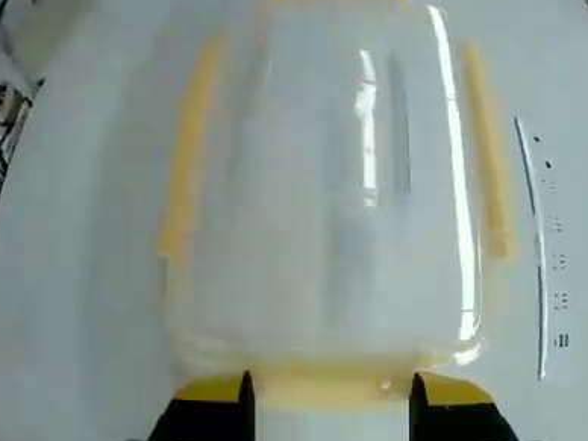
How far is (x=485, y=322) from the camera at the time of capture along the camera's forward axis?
0.733 feet

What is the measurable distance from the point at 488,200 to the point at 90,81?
41.9cm

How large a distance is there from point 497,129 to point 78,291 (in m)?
0.423

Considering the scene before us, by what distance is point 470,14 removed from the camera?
339mm

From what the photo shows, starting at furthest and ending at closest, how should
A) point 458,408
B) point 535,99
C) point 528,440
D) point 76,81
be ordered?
point 535,99
point 76,81
point 528,440
point 458,408

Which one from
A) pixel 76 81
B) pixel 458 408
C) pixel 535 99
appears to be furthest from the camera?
pixel 535 99

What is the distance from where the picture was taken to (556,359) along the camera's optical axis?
214 millimetres

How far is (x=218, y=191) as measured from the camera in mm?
215

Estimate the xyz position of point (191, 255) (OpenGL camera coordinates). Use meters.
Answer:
(-0.066, -0.022, -0.199)

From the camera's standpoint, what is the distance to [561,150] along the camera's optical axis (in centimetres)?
28.3

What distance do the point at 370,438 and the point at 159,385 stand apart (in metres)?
0.162

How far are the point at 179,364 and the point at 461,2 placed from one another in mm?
559

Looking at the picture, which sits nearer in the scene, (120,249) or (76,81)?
(120,249)

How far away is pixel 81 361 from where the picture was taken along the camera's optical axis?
197 mm

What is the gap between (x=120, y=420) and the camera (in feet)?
0.613

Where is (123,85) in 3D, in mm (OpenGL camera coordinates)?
(-172, 134, -266)

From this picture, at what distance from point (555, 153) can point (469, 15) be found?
0.760ft

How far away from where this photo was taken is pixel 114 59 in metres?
0.276

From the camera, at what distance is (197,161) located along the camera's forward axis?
0.228 m

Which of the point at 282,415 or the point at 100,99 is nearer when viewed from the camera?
the point at 282,415

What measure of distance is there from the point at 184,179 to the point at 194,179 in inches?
0.78

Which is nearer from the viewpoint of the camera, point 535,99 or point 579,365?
point 579,365

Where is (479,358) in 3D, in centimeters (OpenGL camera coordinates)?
(15.1, -11.4, -21.4)
